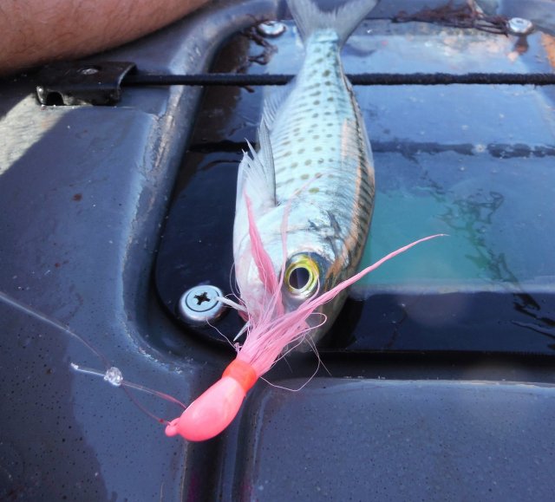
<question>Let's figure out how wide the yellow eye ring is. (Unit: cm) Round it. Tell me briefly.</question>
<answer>Roughly 1 cm.</answer>
